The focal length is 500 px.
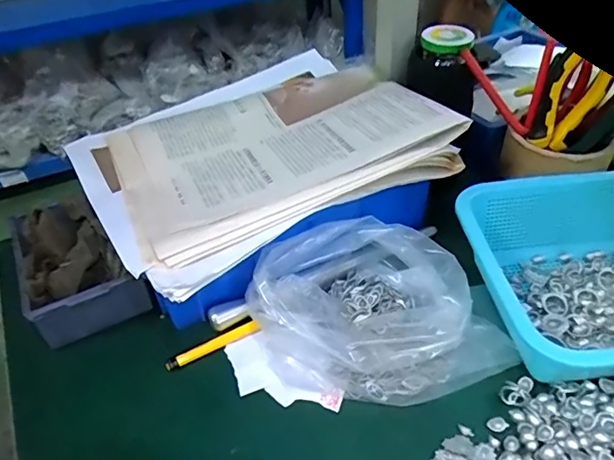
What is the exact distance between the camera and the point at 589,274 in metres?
0.450

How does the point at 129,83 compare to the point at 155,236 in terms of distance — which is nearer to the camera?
the point at 155,236

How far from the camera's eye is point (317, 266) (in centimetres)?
42.5

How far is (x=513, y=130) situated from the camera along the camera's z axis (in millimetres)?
472

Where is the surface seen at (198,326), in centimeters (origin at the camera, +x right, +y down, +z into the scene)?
(-9.3, 8.3, 42.9)

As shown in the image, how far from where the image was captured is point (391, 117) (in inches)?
17.18

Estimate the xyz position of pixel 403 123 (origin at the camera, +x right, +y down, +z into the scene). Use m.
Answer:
(0.081, -0.090, 0.421)

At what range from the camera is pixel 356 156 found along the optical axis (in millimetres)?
408

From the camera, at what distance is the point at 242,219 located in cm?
37.2

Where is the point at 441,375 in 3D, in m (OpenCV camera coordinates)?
(0.104, 0.112, 0.387)

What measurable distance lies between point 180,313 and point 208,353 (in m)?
0.044

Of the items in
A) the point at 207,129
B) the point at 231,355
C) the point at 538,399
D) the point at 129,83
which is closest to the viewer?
the point at 538,399

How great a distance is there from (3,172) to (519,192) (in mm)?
2203

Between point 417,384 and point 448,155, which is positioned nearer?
point 417,384

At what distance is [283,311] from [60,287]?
194 millimetres

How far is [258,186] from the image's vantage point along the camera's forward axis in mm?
394

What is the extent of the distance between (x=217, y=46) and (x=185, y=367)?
1.528 meters

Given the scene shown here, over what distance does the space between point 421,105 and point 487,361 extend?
22.2cm

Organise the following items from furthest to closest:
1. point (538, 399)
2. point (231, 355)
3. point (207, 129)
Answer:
point (207, 129) → point (231, 355) → point (538, 399)

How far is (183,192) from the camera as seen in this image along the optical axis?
1.325ft

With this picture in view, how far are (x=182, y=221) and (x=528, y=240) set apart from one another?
12.55 inches

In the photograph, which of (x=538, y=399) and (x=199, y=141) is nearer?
(x=538, y=399)

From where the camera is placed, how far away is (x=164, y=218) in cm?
38.3
